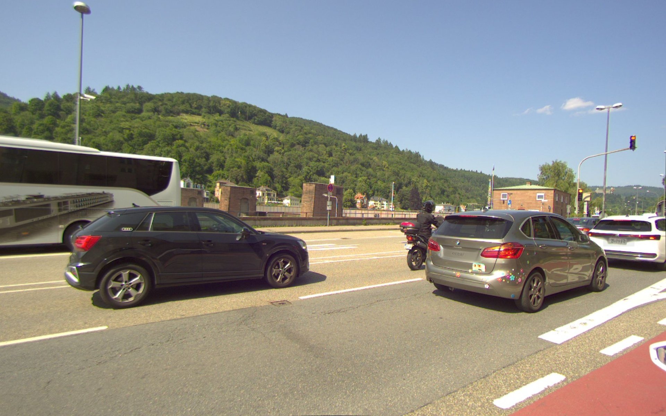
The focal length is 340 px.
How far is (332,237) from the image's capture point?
18.6 meters

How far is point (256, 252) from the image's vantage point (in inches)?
248

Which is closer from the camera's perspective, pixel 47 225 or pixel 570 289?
pixel 570 289

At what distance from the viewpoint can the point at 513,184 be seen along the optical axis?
70065 mm

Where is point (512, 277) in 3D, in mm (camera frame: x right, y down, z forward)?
(2650, 968, 5099)

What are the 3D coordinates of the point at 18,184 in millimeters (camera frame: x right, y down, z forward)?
(-10222, -797, 11024)

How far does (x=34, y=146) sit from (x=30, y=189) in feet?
4.57

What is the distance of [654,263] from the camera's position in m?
9.46

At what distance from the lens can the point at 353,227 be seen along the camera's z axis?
24.9 m

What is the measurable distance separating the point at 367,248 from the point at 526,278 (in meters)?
8.21

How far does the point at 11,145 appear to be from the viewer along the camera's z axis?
1093cm

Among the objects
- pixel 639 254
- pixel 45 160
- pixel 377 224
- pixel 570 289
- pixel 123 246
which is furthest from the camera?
pixel 377 224

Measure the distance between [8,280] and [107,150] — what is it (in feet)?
22.7

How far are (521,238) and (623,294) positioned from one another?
2890 mm

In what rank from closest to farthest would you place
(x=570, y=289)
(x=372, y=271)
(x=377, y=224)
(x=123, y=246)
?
(x=123, y=246) → (x=570, y=289) → (x=372, y=271) → (x=377, y=224)

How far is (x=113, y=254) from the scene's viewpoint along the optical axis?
5007 mm

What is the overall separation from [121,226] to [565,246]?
24.4ft

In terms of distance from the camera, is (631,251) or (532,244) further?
(631,251)

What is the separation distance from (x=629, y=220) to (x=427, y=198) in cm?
571

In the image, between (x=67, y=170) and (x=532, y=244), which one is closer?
(x=532, y=244)

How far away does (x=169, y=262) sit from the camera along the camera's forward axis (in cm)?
548

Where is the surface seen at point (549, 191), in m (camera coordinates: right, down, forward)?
(40.68, -3.54, 65.06)

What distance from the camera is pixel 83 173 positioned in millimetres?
12110
